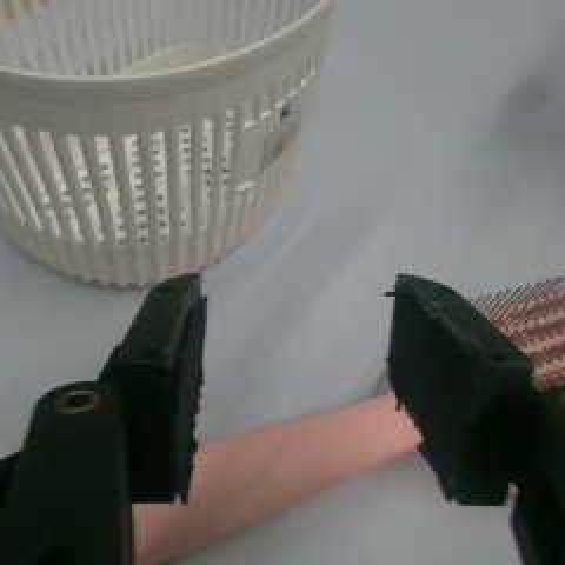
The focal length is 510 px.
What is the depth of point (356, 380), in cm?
20.3
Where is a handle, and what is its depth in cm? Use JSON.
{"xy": [286, 455], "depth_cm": 15.7}
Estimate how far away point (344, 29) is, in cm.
36.9
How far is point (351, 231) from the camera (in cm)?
25.1
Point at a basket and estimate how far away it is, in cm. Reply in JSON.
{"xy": [121, 130], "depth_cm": 14.3}
